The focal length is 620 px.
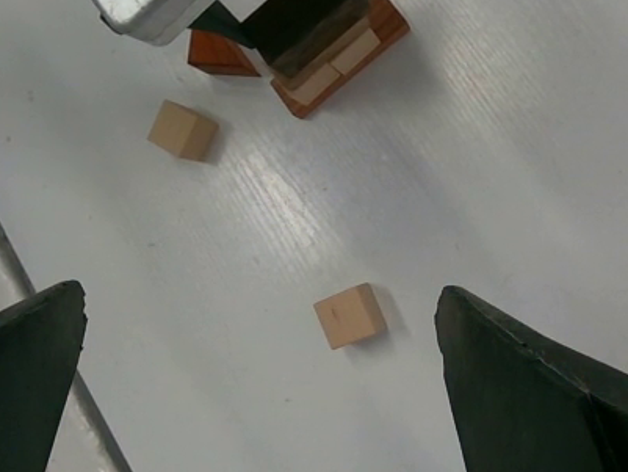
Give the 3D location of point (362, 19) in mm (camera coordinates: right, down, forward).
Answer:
(26, -117, 332)

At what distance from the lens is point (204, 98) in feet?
1.403

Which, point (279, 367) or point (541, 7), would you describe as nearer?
point (541, 7)

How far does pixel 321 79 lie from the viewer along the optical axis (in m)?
0.366

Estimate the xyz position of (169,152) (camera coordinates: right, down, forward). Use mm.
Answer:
(-104, -60, 436)

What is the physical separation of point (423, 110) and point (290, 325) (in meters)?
0.161

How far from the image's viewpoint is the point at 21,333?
11.3 centimetres

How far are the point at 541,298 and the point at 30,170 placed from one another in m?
0.384

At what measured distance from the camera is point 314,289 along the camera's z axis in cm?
40.3

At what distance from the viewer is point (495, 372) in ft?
0.360

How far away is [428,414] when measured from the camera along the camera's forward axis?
38.1 cm

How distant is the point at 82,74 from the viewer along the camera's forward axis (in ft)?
1.513

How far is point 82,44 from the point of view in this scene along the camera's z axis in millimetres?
461

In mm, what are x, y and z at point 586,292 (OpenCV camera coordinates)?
(152, 31, 352)

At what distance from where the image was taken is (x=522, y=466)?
0.098 meters

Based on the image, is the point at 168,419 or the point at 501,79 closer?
the point at 501,79

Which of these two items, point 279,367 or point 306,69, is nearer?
point 306,69

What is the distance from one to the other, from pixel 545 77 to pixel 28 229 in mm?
388

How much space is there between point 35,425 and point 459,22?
1.098 ft

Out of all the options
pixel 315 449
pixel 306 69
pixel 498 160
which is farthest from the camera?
pixel 315 449

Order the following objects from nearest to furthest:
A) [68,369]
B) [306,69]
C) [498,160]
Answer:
[68,369] → [306,69] → [498,160]

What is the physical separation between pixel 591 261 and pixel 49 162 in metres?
0.388

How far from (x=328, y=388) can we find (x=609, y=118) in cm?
23.1
